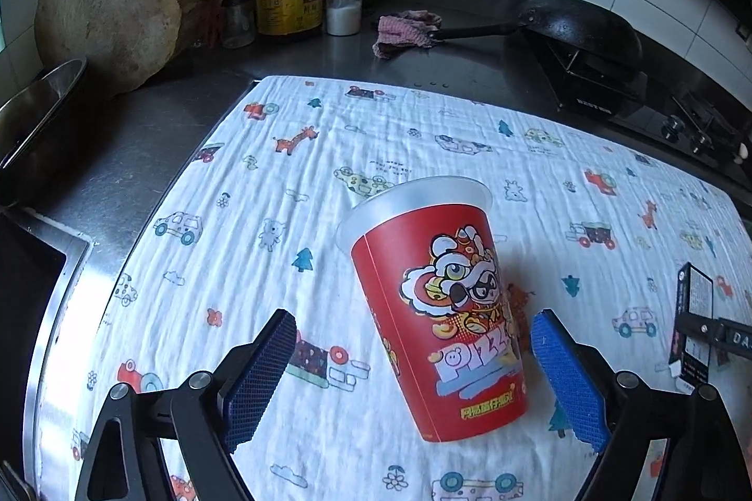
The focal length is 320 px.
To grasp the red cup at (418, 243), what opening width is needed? 6.1 centimeters.
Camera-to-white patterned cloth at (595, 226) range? 26.5 centimeters.
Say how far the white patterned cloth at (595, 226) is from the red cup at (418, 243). 20.8 centimeters.
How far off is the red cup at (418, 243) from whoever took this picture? 13.9 centimeters.
